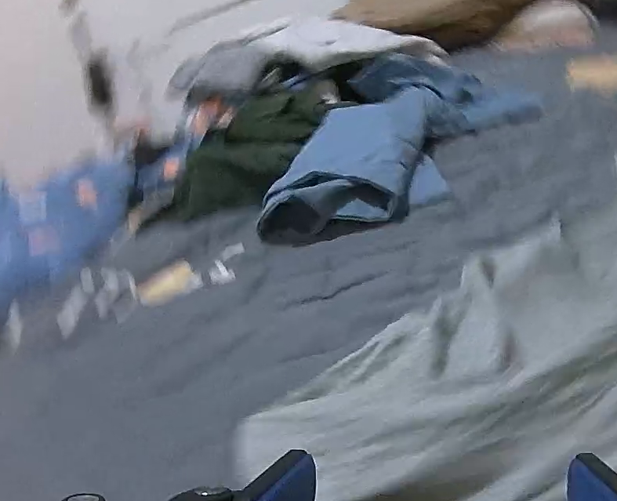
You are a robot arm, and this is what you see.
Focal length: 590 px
Input: For this image, is the camera closer to the spot at pixel x=165, y=216 or not, when compared with the spot at pixel x=136, y=211? (Y/N)
Output: Y
Input: Distance of the spot at pixel x=327, y=318 from camera < 30 inches? (Y/N)
Output: Y
Input: The spot at pixel x=517, y=30 — depth?
Output: Roughly 53.8 inches.
